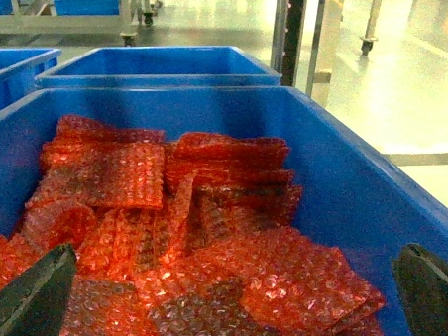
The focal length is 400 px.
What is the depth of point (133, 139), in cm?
50.6
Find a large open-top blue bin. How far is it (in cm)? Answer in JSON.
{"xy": [113, 65], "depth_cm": 96.8}
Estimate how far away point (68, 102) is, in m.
0.534
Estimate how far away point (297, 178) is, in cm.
46.3
